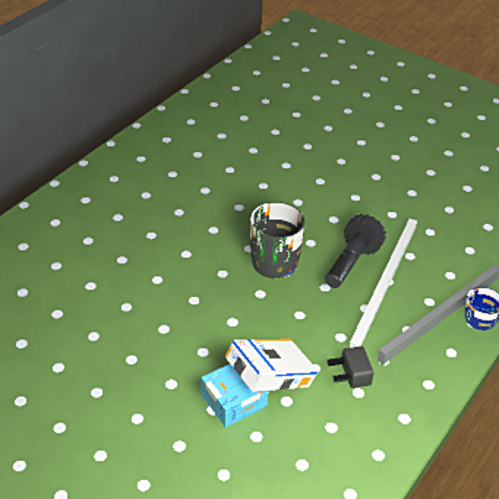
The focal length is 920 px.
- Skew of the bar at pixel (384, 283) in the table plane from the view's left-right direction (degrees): 66
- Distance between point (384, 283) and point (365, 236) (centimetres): 6.2
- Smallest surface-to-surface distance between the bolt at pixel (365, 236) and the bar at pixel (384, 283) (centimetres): 1.5
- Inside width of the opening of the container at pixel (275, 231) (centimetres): 5.8
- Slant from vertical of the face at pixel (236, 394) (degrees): 89
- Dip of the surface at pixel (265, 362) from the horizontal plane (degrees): 29
